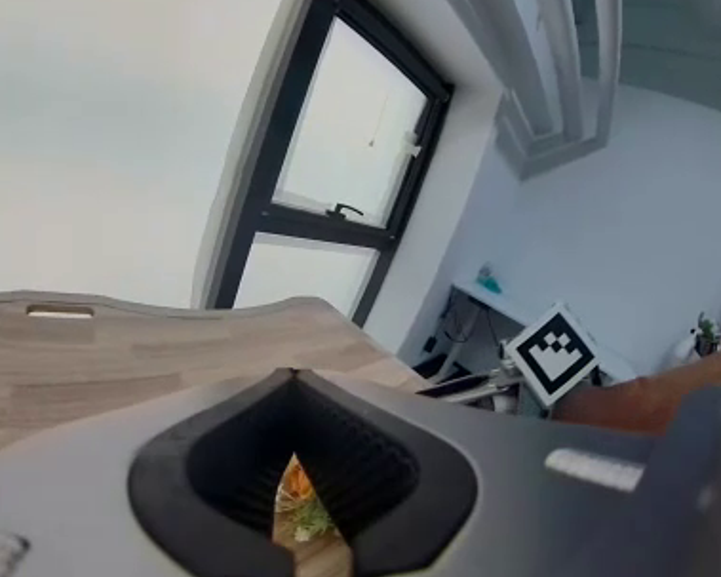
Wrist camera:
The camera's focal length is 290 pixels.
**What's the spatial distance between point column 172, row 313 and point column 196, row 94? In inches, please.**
Roughly 24.7 in.

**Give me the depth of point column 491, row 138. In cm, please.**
Roughly 130.3 cm.

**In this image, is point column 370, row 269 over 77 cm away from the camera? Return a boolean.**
True

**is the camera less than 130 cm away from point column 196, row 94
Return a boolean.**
True

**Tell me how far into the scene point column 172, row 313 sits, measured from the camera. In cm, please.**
Roughly 49.8 cm.

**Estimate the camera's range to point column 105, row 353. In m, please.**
Roughly 0.332 m.

